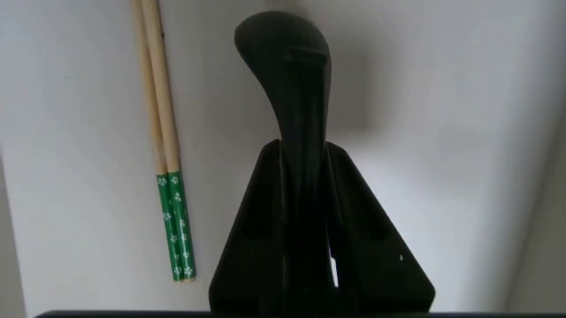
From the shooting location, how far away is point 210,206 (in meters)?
0.206

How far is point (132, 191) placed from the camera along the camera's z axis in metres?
0.204

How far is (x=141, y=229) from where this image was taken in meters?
0.214

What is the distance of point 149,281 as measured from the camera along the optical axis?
228 millimetres

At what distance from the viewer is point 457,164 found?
0.593 ft

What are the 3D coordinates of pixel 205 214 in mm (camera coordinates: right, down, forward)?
(-55, 40, 208)

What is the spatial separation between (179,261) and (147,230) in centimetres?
3.4

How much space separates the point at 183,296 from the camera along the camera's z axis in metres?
0.230

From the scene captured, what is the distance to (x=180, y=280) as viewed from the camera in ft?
0.722

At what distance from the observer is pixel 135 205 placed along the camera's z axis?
8.17 inches

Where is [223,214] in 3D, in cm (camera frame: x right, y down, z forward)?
(-4.2, 4.0, 20.8)

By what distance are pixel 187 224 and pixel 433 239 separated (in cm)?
17.6

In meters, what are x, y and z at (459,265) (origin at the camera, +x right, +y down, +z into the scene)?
(0.128, 0.077, 0.206)

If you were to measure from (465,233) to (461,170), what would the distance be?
1.95 inches

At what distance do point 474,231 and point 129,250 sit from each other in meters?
0.251

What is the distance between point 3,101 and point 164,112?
10.4 centimetres

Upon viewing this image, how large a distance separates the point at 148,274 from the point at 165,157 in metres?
0.102

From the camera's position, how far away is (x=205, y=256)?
0.716 ft
